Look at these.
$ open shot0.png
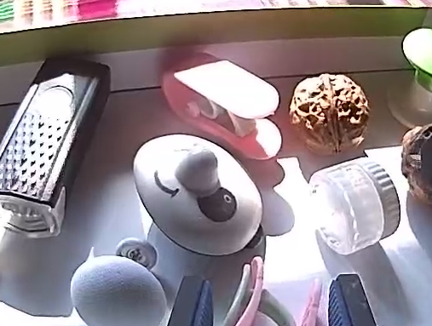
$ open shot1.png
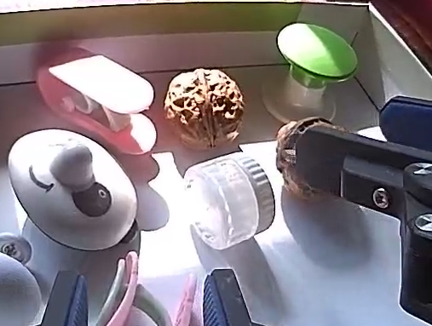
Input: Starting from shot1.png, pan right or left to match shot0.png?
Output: left
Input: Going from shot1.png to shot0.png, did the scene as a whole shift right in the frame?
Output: yes
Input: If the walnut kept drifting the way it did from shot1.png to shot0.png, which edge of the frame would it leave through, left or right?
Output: right
